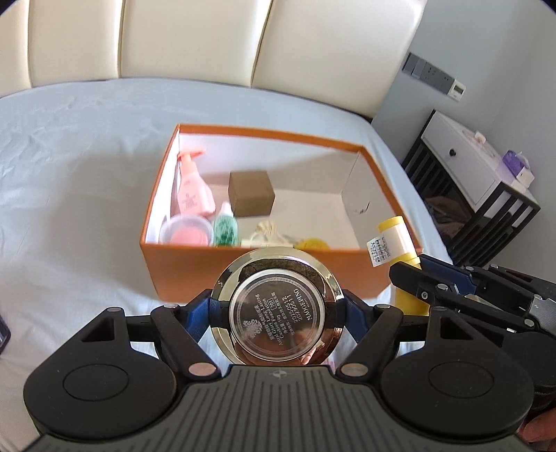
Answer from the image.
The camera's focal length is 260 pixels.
Q1. farther from camera: the open orange cardboard box at 195,264 than the bed at 70,194?
A1. nope

Q2. Which sits closer to the camera, the spot at pixel 253,124 or the spot at pixel 293,63, in this frame?
A2. The spot at pixel 253,124 sits closer.

Q3. the depth at the spot at pixel 309,38?
A3. The depth is 62.0 cm.

Q4. In this photo, does the spot at pixel 193,140 lie less than 20 cm from the point the shot was taken from?
A4. nope

Q5. Okay, the spot at pixel 253,362 versus the spot at pixel 397,99: which one's closer to the camera?
A5. Closer: the spot at pixel 253,362

Q6. Estimate depth: the spot at pixel 452,323.
A6. 7.5 cm from the camera.

